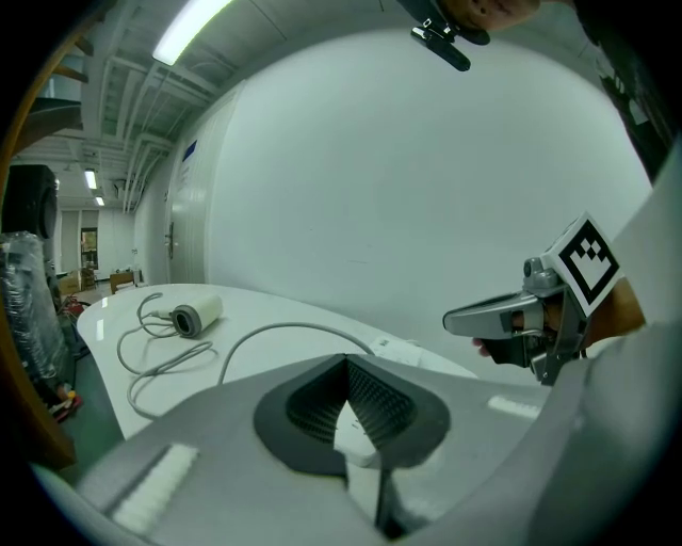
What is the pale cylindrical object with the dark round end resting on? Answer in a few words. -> On the white table
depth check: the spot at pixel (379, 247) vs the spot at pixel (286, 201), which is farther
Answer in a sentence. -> It would be the spot at pixel (286, 201).
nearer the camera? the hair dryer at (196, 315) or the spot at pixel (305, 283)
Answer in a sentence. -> The hair dryer at (196, 315) is in front.
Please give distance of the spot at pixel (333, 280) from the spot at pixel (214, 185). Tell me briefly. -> Close to 84.8 centimetres.
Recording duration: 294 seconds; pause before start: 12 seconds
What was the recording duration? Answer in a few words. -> 294 seconds
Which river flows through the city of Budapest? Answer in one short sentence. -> The Danube flows through Budapest.
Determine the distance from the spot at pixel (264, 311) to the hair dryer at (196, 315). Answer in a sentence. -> My estimate is 19.7 centimetres.
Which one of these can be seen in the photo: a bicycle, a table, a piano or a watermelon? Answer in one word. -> Table
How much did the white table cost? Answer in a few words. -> Can't tell from the photo
